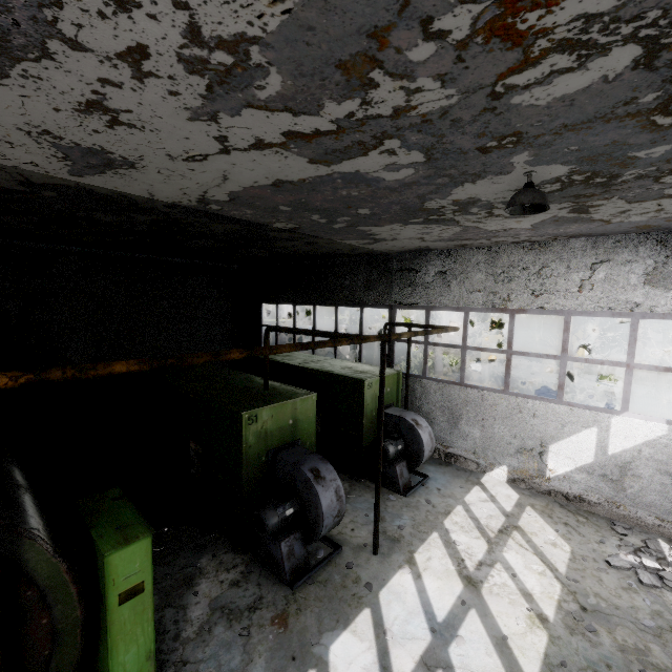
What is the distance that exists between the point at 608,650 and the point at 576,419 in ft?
16.0

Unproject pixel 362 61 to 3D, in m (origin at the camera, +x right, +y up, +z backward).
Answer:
(0.19, 1.99, -2.44)

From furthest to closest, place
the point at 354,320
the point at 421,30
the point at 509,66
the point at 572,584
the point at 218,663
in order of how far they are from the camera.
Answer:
the point at 354,320 > the point at 572,584 > the point at 218,663 > the point at 509,66 > the point at 421,30

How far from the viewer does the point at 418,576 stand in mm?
6395

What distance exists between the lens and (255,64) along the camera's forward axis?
250 centimetres

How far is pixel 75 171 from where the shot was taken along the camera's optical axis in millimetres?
4766

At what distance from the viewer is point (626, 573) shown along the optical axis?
6598 mm

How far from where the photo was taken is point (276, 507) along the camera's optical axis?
6223 mm

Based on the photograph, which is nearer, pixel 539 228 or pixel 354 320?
pixel 539 228

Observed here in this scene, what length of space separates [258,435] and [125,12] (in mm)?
6219

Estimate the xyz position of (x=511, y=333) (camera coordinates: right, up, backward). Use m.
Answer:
(5.03, 0.08, -9.61)

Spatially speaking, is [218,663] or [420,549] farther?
[420,549]

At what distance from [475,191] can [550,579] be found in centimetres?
726

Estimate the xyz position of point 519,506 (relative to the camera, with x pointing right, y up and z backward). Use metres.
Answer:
(4.75, -4.43, -8.72)

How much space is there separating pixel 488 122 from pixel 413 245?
6.95 m

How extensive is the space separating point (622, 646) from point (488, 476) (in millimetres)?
5086

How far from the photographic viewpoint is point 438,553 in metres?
7.00

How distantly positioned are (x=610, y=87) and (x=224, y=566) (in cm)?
868

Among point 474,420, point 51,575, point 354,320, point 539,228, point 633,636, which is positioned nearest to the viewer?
point 51,575

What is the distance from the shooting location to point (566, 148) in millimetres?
3693

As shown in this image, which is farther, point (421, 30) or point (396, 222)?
point (396, 222)

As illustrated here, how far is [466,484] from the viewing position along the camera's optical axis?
9.73 meters

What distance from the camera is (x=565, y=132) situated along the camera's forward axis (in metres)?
3.36
